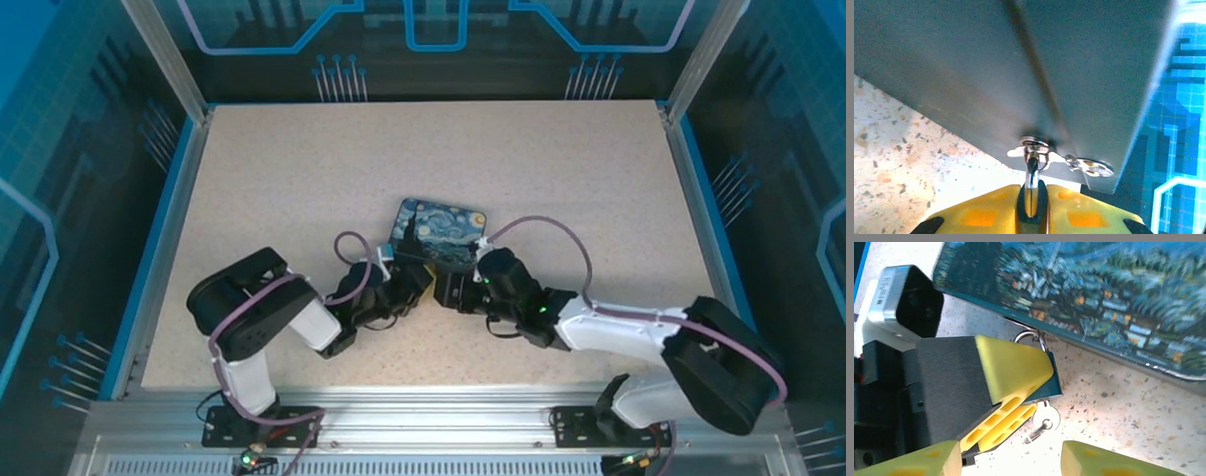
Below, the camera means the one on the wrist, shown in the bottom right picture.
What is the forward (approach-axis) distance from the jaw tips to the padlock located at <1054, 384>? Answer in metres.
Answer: Roughly 0.043 metres ahead of the tips.
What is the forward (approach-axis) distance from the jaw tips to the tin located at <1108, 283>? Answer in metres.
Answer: Roughly 0.024 metres ahead of the tips.
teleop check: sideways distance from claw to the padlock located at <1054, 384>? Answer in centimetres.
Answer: 2.3 centimetres to the right, approximately.
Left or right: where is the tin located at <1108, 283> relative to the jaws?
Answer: Right, I think.
